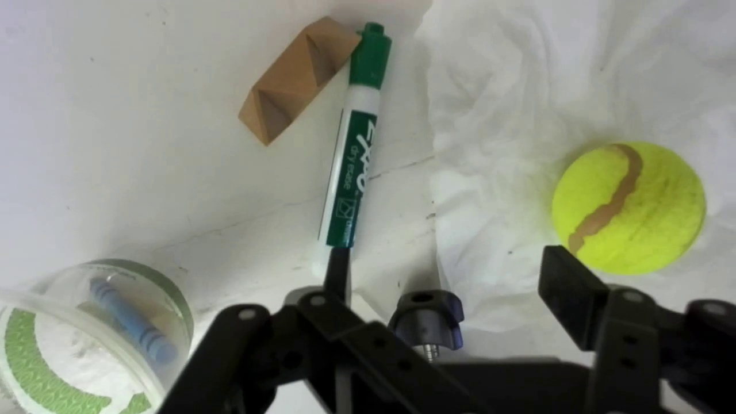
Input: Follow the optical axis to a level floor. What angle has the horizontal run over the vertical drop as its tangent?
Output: roughly 11°
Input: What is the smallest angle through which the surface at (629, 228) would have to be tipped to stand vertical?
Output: roughly 58°
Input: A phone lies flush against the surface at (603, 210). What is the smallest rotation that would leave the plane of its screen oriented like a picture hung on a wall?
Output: roughly 36°
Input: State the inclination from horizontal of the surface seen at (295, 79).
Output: roughly 2°
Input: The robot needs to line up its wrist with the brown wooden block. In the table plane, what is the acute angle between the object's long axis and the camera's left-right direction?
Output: roughly 47°
